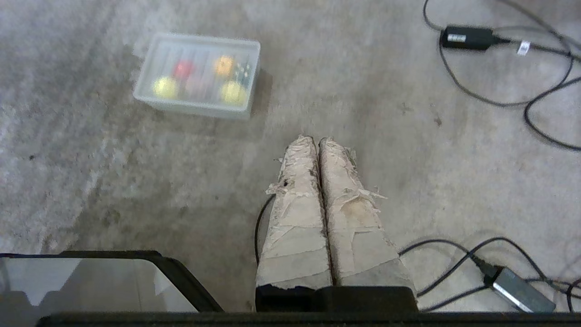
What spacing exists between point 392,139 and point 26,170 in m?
0.880

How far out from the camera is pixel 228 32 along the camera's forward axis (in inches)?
30.90

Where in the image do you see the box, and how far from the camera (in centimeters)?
[199,40], 69.9 centimeters

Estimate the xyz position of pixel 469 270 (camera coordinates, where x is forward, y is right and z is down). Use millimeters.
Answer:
(594, 365, 217)

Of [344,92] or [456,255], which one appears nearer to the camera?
[456,255]

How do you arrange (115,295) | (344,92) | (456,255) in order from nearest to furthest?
(115,295) < (456,255) < (344,92)

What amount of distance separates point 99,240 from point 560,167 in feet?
3.427

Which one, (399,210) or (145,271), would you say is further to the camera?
(399,210)

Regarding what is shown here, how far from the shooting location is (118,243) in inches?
25.38

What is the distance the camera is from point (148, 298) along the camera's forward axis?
0.379m

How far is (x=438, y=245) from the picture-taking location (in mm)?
609

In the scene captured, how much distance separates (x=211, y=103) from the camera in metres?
0.675

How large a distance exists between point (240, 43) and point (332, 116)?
27.7 centimetres

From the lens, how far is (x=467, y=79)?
0.712m

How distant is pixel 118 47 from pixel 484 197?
38.85 inches

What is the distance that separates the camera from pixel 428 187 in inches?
25.31

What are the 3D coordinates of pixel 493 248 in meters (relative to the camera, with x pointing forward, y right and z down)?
(0.607, 0.423, 0.175)

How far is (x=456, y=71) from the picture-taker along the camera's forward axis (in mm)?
718
